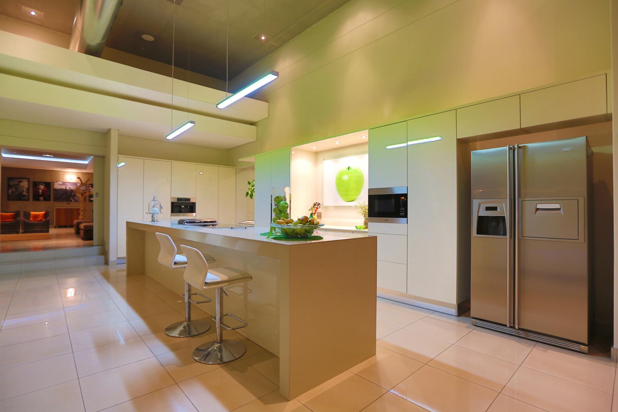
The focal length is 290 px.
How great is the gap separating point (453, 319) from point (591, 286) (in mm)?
1199

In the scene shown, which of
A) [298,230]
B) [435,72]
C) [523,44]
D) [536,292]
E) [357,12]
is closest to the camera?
[298,230]

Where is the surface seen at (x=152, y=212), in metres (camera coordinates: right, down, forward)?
(-2.58, 0.11, 4.81)

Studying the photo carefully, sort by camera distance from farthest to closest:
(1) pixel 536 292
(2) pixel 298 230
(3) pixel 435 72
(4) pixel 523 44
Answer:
(3) pixel 435 72
(4) pixel 523 44
(1) pixel 536 292
(2) pixel 298 230

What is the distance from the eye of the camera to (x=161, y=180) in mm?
6684

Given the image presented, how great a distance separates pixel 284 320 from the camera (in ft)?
5.93

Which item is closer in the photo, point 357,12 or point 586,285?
point 586,285

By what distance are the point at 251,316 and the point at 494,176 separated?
2668 mm

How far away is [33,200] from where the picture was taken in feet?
39.2

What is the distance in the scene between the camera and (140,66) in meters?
6.72

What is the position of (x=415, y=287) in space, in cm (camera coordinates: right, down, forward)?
(127, 98, 350)

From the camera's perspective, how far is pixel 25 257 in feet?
18.5

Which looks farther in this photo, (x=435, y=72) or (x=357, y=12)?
(x=357, y=12)

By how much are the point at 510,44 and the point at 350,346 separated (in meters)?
3.51

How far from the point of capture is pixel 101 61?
4648 millimetres

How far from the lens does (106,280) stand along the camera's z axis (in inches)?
189

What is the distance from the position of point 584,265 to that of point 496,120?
4.87ft

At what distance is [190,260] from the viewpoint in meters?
2.26

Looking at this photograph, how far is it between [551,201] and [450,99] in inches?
67.9

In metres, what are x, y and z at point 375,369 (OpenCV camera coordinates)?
(0.49, 1.19, 2.13)

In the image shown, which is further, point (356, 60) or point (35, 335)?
point (356, 60)

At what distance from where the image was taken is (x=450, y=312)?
3.26 metres

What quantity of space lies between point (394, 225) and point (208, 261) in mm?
2255
